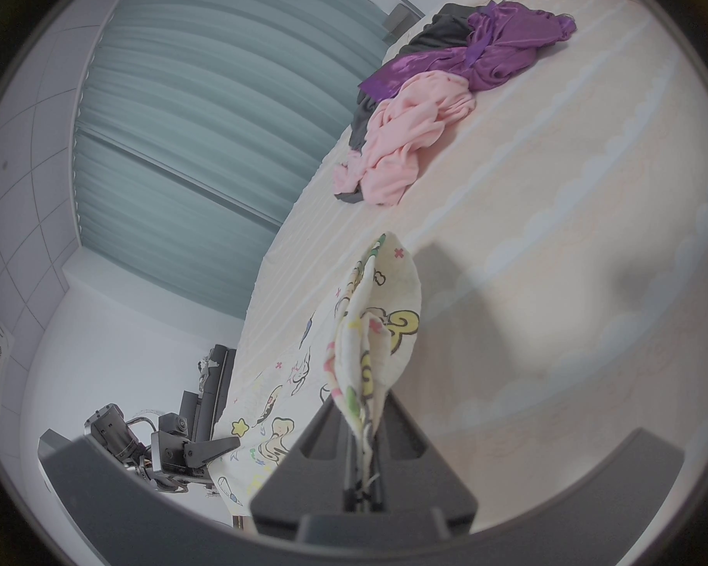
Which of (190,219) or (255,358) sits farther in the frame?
(190,219)

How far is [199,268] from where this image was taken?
1.789 m

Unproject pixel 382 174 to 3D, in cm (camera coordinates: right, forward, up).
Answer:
(3.4, 22.3, 13.0)

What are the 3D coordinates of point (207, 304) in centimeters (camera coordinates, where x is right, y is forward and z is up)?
(-185.3, 218.9, -27.2)

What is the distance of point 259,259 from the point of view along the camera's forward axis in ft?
5.943

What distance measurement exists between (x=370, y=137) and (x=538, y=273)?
243mm

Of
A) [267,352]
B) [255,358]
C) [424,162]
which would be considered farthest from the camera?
[255,358]

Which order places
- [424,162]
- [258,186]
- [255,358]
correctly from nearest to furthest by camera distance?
[424,162] < [255,358] < [258,186]

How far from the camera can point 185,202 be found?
1.299 meters

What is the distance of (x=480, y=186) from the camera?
0.141 m

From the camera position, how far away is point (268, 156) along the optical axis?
1205mm

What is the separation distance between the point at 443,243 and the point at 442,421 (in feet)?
0.430

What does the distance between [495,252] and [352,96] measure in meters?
1.453

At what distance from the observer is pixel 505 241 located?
111mm

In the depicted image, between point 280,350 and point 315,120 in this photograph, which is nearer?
point 280,350

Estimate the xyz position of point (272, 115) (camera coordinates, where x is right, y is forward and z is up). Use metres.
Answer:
(-0.534, 1.012, 1.090)

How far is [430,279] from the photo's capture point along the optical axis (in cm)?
15.6

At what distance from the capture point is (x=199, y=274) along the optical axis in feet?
6.048

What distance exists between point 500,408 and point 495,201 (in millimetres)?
139

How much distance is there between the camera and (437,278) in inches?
5.92

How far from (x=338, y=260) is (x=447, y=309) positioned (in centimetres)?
21.0

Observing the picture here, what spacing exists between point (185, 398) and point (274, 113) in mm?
2659

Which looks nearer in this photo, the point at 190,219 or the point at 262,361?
the point at 262,361
